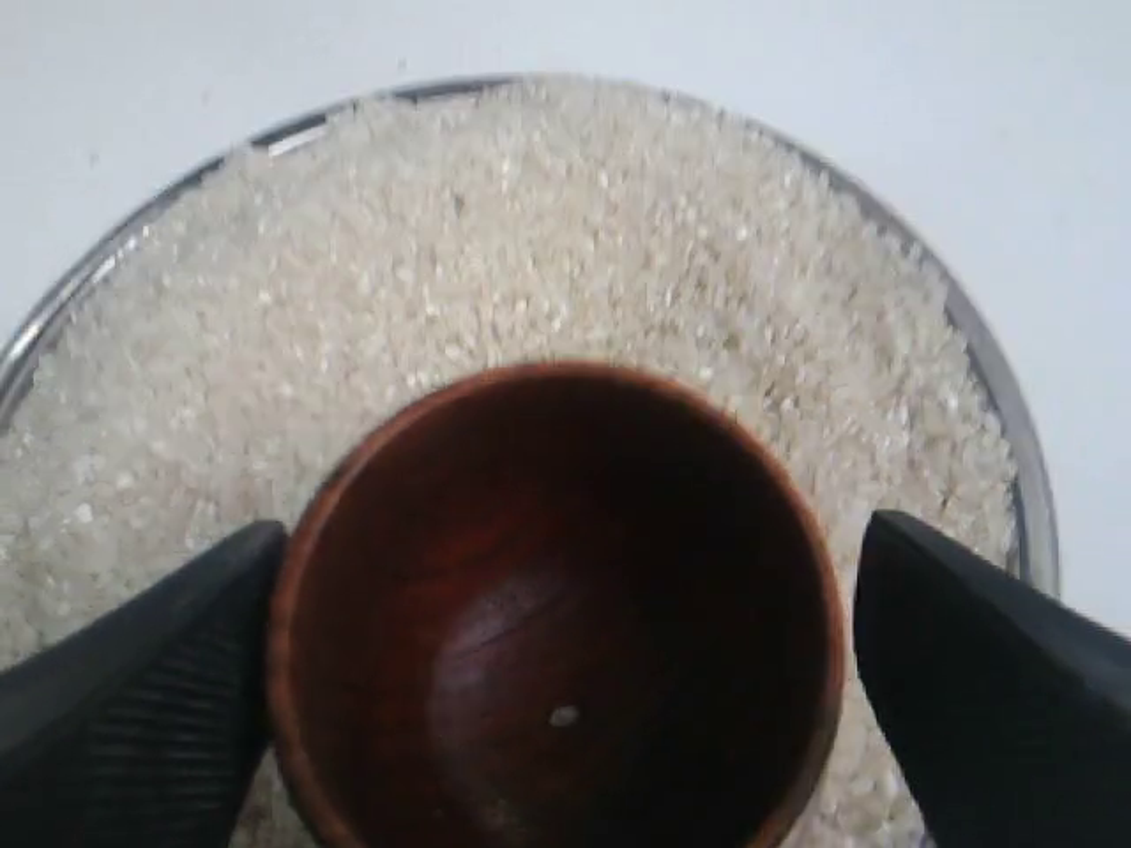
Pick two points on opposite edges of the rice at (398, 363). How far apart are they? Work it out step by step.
True span ≈ 20.4 cm
Edges: (33, 386), (952, 330)
Apparent span = √((952 - 33)² + (386 - 330)²) = 921 px
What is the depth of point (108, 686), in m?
0.075
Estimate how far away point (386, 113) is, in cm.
23.3
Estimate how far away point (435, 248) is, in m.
0.212
